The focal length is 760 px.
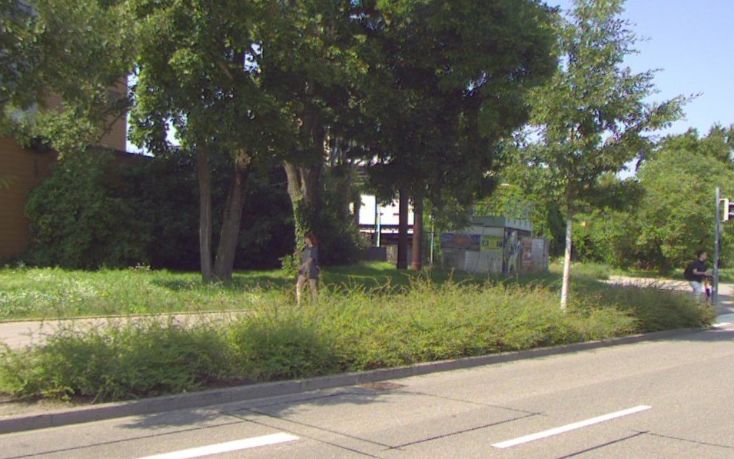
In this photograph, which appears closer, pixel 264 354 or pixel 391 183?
pixel 264 354

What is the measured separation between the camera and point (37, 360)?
287 inches

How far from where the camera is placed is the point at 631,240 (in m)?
58.5

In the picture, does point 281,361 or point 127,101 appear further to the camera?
point 127,101

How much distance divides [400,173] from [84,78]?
1483 cm

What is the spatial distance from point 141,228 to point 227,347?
65.4ft

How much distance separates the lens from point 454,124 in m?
24.7

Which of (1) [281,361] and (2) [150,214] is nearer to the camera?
(1) [281,361]

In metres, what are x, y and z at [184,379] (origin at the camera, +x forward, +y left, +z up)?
(8.03, 1.97, -1.55)

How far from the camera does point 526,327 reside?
12298mm

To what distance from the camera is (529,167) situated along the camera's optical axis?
15.2 metres

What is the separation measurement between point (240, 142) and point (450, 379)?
857 cm

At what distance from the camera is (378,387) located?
9.02 meters

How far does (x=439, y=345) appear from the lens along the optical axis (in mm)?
10902

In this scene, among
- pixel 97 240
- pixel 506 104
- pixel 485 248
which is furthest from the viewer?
pixel 485 248

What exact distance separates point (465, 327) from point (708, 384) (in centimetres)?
320

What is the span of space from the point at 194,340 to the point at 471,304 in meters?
5.13

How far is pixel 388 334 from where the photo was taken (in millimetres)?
10327

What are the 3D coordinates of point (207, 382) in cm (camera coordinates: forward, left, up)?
(850, 182, -167)

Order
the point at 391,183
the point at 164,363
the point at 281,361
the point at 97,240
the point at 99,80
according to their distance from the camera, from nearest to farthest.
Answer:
the point at 99,80, the point at 164,363, the point at 281,361, the point at 391,183, the point at 97,240

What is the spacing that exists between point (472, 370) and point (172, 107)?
34.5ft

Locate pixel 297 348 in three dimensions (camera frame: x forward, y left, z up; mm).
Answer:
(9175, 846, -1390)

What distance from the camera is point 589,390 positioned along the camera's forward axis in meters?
9.03
